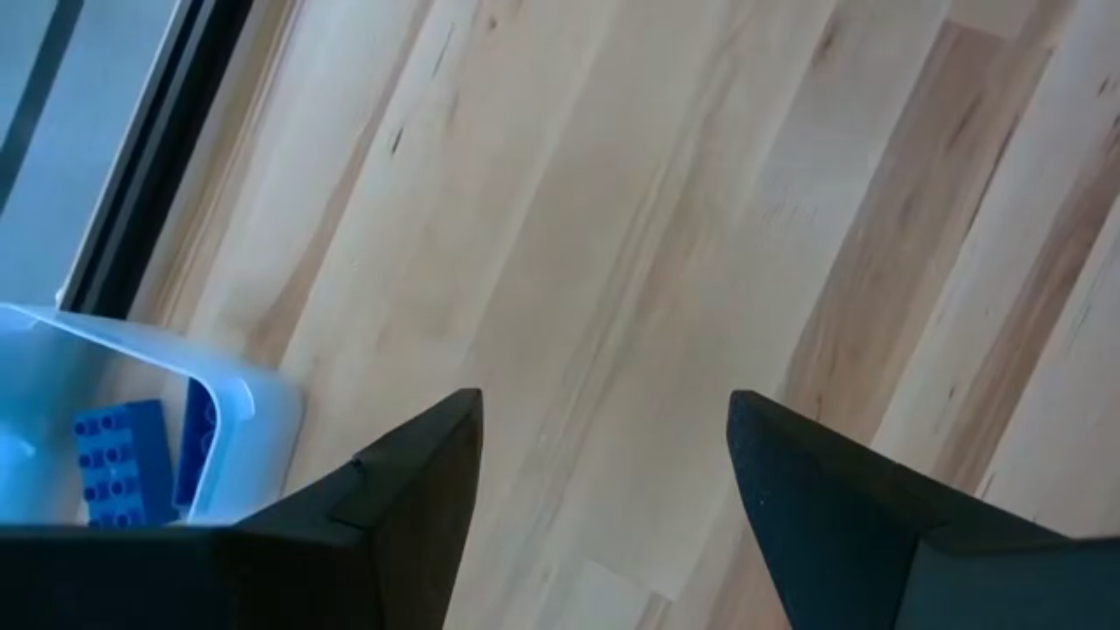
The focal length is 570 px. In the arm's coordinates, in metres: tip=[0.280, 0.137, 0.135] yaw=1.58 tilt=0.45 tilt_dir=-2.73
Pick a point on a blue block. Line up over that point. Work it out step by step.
Blue block: at (118, 431)
Spot straight below the gripper: (650, 384)
Offset right in the picture: about -0.260 m
Offset up in the picture: about -0.025 m
Picture right, in the arm's axes = (cos(yaw), sin(yaw)) = (cos(1.58), sin(1.58)) = (-0.009, 1.000)
Picture up, in the arm's axes = (-sin(yaw), cos(yaw)) = (-1.000, -0.009)
Move = offset right * picture right + offset up * picture up = -0.260 * (-0.009, 1.000) + (-0.025) * (-1.000, -0.009) = (0.027, -0.260) m
Goal = tip + move = (0.280, 0.137) + (0.027, -0.260) = (0.307, -0.123) m
Length of the move = sqrt(0.027^2 + (-0.260)^2) = 0.261 m
Lined up before the move (within 0.02 m)? 0.261 >= 0.02, so no
